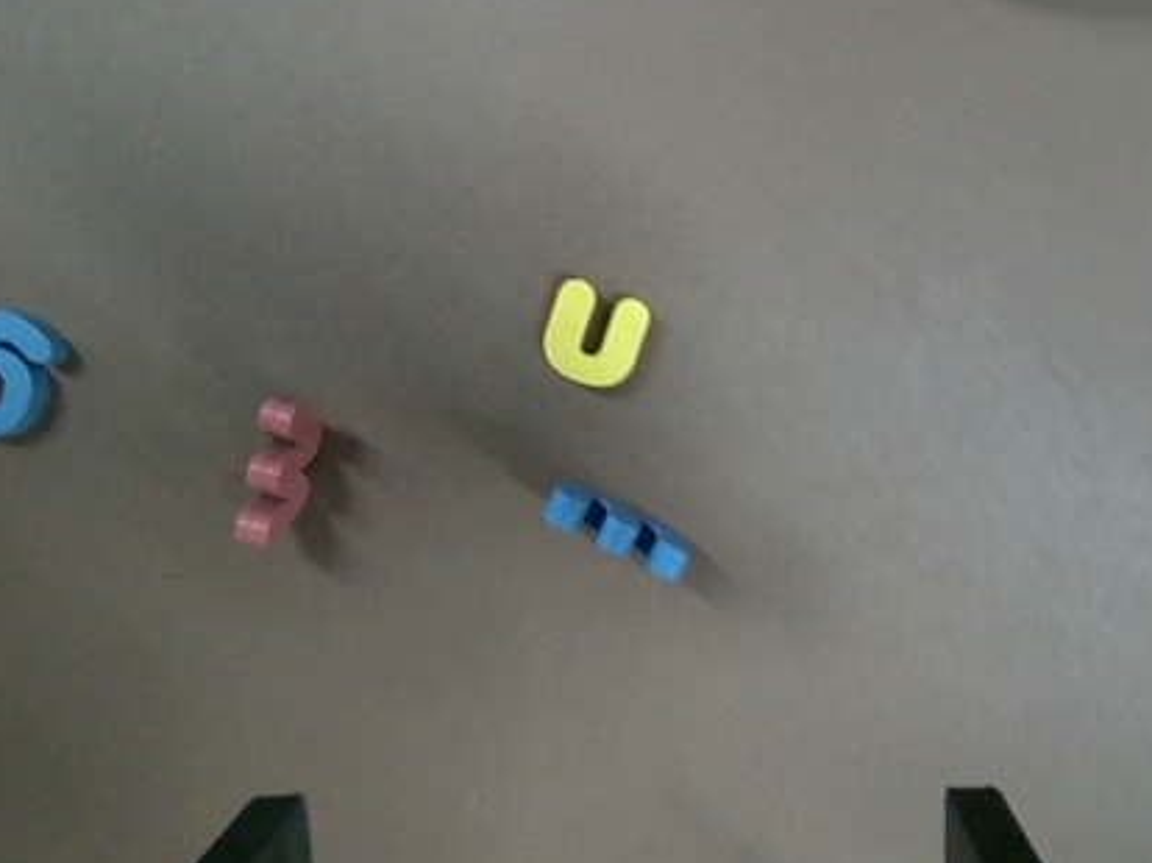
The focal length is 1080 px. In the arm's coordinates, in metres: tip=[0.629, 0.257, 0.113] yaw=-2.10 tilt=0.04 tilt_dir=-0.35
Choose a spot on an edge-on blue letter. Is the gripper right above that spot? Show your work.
Edge-on blue letter: at (621, 533)
Spot straight below the gripper: (659, 608)
Error right in the picture ≈ -0.007 m
Error up in the picture ≈ 0.025 m
Picture right, in the arm's axes = (cos(yaw), sin(yaw)) = (cos(-2.10), sin(-2.10)) = (-0.505, -0.863)
Picture up, in the arm's axes = (-sin(yaw), cos(yaw)) = (0.863, -0.505)
Move = error right · picture right + error up · picture up = -0.007 · (-0.505, -0.863) + 0.025 · (0.863, -0.505) = (0.025, -0.007) m
Goal = tip + move = (0.629, 0.257) + (0.025, -0.007) = (0.654, 0.250) m
Distance to move = √(0.025² + (-0.007)²) = 0.026 m
Lined up (within 0.02 m)? 0.026 ≥ 0.02, so no
